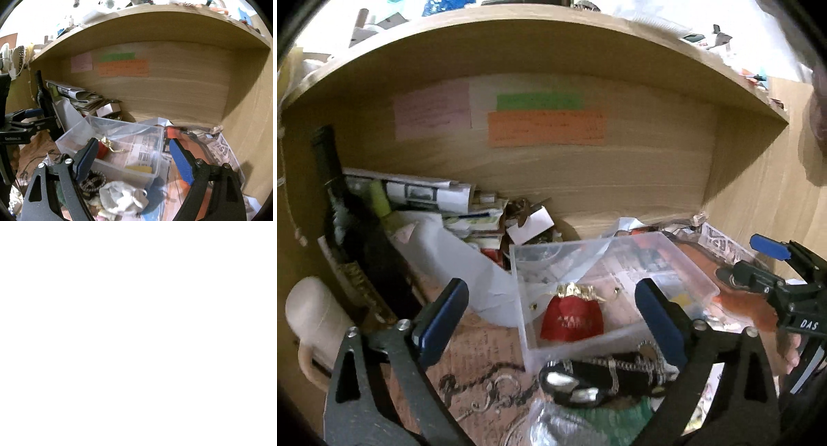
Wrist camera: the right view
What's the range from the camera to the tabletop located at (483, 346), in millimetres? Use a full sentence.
Seen from the camera, the tabletop located at (483, 346) lies at a depth of 226 millimetres.
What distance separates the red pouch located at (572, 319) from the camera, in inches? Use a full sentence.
The depth of the red pouch located at (572, 319) is 9.7 inches.
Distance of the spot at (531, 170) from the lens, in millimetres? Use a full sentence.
Looking through the camera, the spot at (531, 170) is about 369 millimetres away.
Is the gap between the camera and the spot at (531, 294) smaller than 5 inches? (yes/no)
no
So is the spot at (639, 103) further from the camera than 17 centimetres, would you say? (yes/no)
yes
